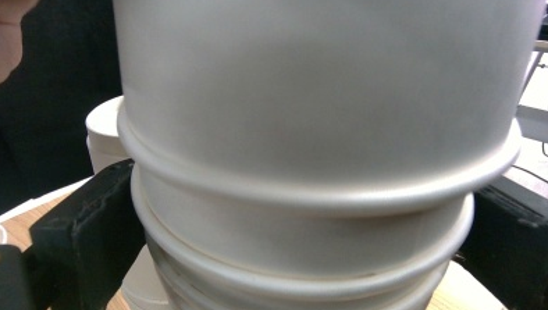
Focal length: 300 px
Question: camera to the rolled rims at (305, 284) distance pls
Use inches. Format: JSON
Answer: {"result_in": 2.3}

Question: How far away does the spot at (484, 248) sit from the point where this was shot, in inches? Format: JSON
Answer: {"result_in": 3.0}

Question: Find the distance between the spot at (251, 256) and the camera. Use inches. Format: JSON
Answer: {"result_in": 2.3}

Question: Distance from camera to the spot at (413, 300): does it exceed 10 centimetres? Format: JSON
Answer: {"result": false}

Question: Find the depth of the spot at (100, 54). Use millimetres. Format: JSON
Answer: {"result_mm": 1044}

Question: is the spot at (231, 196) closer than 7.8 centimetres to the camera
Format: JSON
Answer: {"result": true}

